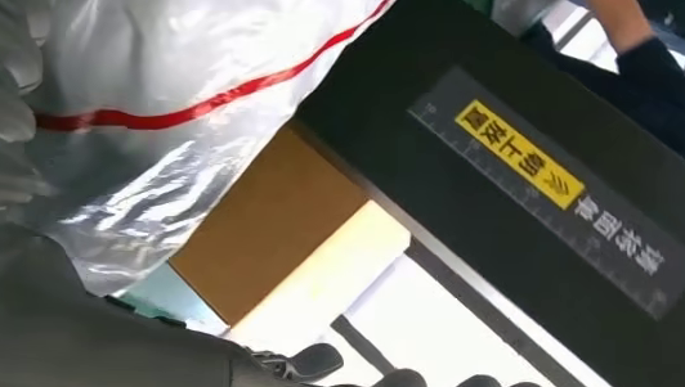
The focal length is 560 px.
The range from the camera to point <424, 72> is 40.1 cm.
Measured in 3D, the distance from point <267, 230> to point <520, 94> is 22.1 cm.
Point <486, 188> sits 36.1 cm from the camera.
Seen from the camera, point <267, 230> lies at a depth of 45.4 cm.
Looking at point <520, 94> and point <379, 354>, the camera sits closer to point <520, 94>.
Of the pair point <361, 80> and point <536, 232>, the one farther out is point <361, 80>.
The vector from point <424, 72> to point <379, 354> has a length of 257.2 cm.
